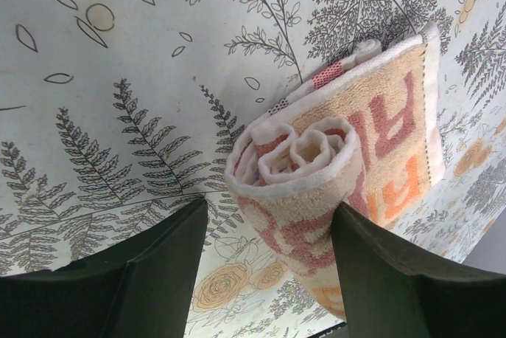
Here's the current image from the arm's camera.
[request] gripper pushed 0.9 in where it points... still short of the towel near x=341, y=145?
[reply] No
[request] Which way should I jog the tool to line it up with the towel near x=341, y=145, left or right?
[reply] Right
